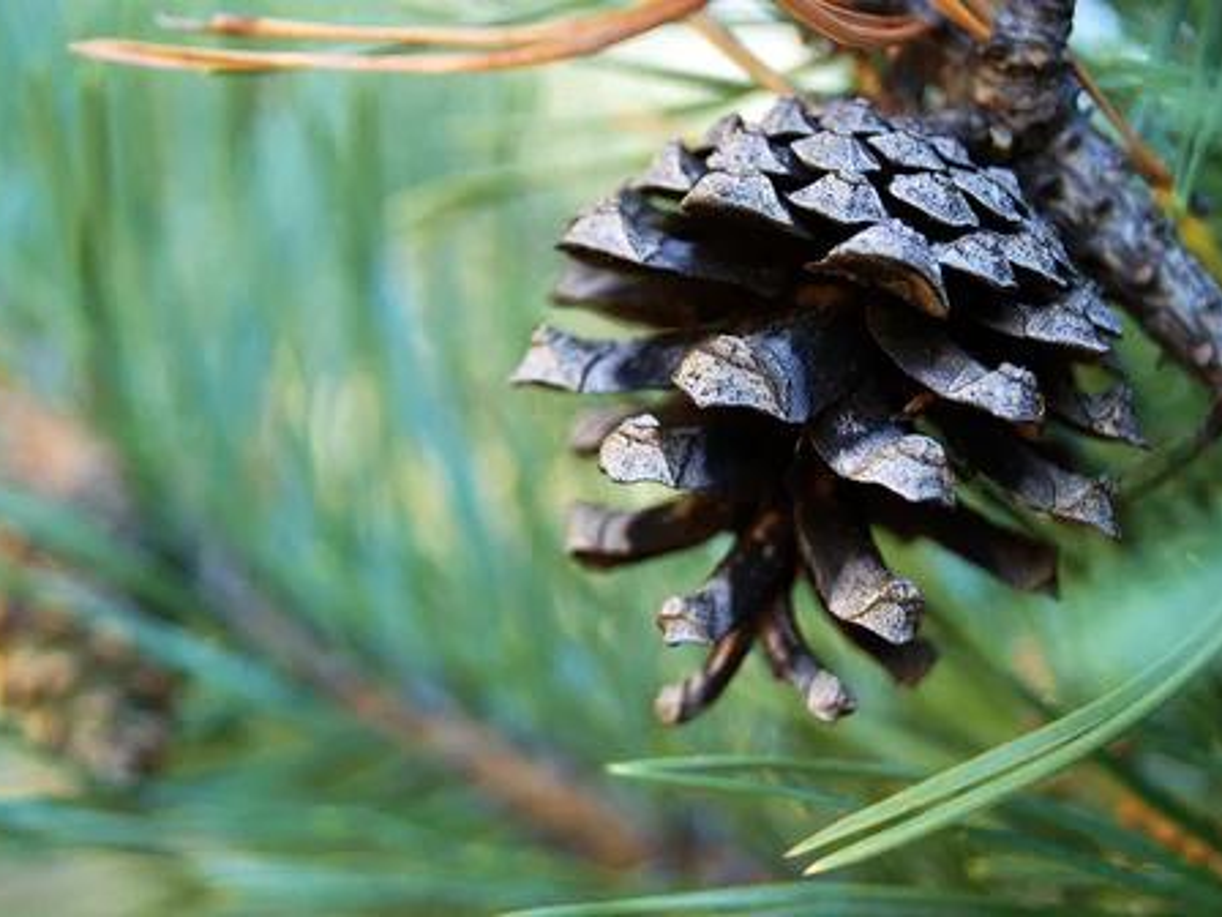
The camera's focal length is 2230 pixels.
Which one is closer to the lens, the point at <140, 746> or the point at <1084, 192>, in this image?
A: the point at <1084, 192> B: the point at <140, 746>
A
From this vantage point, how far off is the small pine cone @ <825, 377>?
A: 169 millimetres B: 646 millimetres C: 330 millimetres
A
does the point at <1032, 69> sit further than 300 millimetres away from the lens
A: Yes B: No
B
